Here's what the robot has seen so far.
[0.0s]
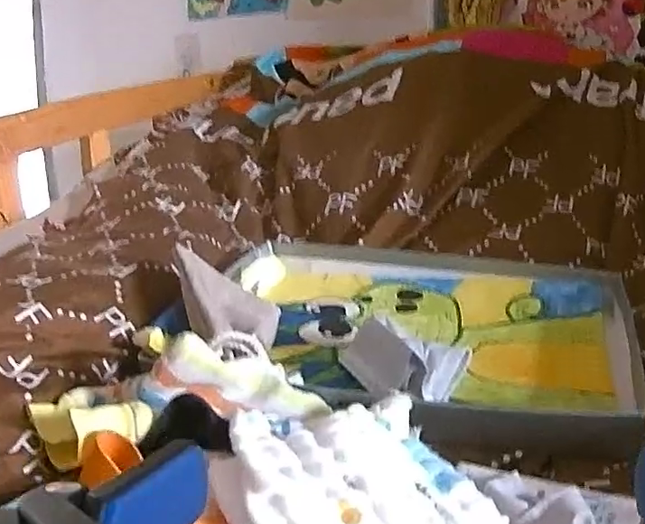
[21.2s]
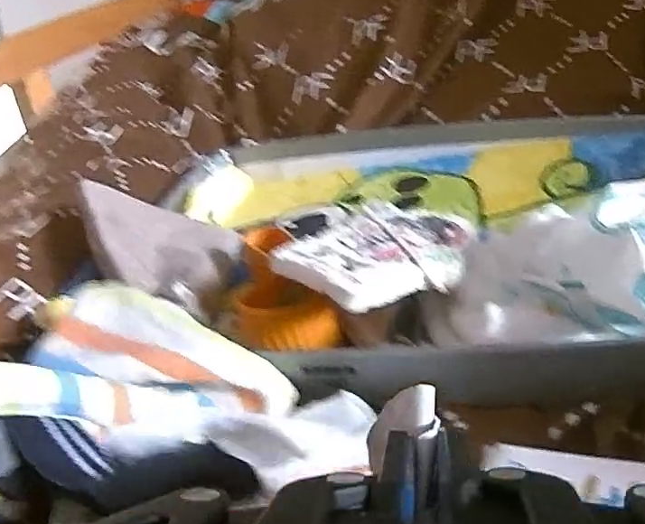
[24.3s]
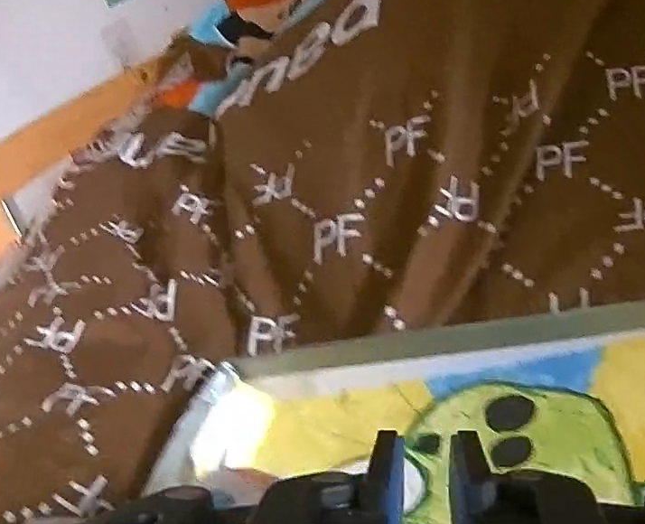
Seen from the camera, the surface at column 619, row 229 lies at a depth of 13.4 inches.
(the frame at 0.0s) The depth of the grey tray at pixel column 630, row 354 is 17.9 inches.
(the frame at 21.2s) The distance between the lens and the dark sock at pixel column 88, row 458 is 7.7 inches.
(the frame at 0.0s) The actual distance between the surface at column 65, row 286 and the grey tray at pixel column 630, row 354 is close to 17.4 inches.
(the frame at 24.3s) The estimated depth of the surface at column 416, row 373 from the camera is 13.2 inches.
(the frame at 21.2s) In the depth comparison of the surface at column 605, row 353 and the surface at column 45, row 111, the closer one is the surface at column 605, row 353.
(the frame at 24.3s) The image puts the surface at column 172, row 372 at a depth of 15.3 inches.
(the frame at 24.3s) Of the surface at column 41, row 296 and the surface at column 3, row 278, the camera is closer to the surface at column 41, row 296.
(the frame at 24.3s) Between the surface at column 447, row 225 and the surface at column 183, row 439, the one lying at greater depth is the surface at column 447, row 225.
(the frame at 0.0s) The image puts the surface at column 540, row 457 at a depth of 15.3 inches.
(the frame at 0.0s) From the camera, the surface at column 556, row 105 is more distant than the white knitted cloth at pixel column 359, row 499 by 19.2 inches.
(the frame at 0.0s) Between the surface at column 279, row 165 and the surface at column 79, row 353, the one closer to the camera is the surface at column 79, row 353.
